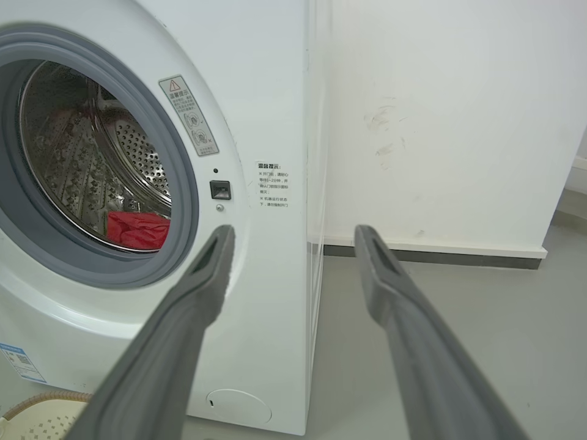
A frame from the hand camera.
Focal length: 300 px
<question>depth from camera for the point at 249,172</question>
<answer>302 millimeters</answer>
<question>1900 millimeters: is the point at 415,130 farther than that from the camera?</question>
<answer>No</answer>
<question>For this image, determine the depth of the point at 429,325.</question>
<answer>71 millimeters</answer>
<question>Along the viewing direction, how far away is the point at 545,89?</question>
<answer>730 millimeters</answer>
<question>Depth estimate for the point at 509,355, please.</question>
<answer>680 millimeters</answer>
